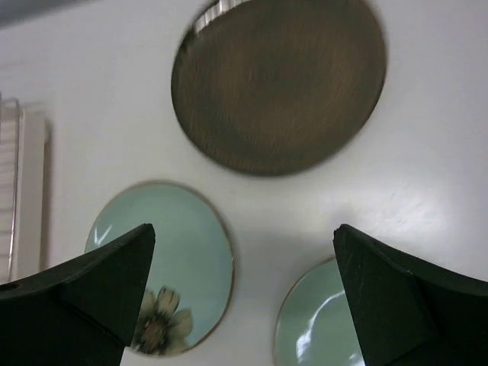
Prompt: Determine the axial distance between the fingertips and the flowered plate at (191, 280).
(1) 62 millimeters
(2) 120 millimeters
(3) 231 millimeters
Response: (1) 62 millimeters

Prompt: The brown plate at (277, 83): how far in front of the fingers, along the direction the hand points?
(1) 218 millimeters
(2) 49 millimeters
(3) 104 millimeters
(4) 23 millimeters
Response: (1) 218 millimeters

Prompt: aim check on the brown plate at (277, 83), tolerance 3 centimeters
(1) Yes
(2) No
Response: (2) No

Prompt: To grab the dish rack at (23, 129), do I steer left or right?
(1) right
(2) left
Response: (2) left

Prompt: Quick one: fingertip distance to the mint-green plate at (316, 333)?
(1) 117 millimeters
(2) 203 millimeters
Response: (2) 203 millimeters

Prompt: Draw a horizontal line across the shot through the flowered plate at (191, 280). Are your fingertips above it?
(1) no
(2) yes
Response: (2) yes

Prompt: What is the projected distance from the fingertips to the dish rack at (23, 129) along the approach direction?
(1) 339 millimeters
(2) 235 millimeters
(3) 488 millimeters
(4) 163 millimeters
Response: (2) 235 millimeters

